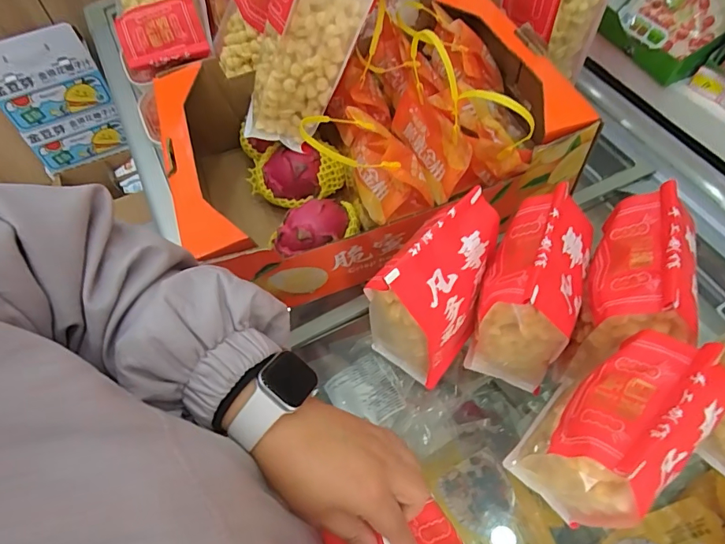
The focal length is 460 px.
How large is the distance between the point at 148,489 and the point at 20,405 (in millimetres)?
62

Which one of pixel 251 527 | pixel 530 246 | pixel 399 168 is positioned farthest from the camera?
pixel 399 168

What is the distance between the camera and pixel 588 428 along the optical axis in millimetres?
375

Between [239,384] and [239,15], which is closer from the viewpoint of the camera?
[239,384]

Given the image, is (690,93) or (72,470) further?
(690,93)

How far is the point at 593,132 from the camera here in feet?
1.817

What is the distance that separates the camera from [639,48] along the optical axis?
2.465 ft

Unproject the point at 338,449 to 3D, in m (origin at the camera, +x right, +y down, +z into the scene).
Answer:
(-0.015, 0.114, 0.295)

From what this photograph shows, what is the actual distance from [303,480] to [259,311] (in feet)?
0.388

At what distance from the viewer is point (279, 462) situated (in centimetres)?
29.1

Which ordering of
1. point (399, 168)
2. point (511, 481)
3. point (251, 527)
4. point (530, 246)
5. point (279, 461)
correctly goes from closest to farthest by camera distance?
point (251, 527)
point (279, 461)
point (530, 246)
point (399, 168)
point (511, 481)

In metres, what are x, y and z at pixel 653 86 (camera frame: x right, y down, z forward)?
(0.477, -0.304, 0.750)

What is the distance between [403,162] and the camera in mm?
567

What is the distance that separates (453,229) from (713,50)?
1.865 ft

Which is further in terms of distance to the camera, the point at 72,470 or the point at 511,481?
the point at 511,481

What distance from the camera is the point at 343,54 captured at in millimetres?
589

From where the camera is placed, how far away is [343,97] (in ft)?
2.225

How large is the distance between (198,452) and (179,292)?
10.3 cm

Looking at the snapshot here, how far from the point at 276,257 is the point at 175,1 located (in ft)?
1.854

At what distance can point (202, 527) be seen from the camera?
20.0 cm

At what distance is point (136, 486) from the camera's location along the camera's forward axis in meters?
0.195

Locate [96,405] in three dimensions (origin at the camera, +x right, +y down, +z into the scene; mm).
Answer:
(-122, 61, 210)

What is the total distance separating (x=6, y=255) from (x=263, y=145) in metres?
0.498
